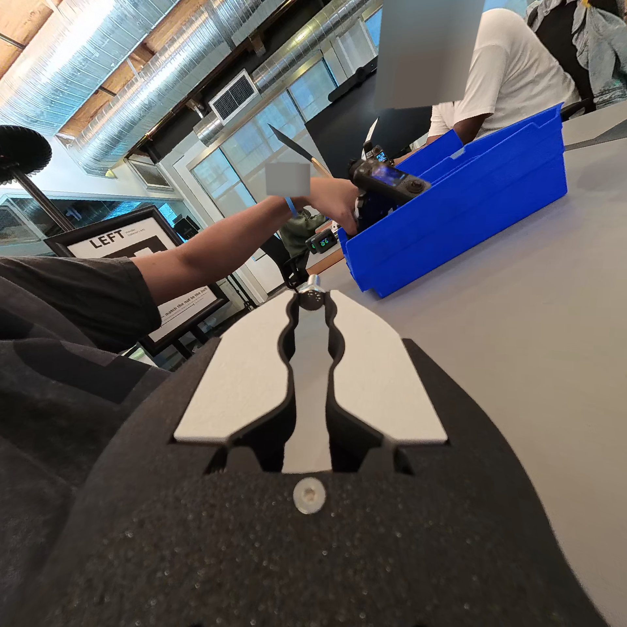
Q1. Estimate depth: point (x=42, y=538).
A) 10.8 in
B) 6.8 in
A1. B)

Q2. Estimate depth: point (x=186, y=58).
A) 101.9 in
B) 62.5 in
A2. A)

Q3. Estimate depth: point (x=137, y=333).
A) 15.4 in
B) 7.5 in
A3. A)

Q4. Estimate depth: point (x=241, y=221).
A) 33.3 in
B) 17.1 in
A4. B)

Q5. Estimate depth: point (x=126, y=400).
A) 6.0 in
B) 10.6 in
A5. B)

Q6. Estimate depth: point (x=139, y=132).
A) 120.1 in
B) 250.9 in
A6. A)

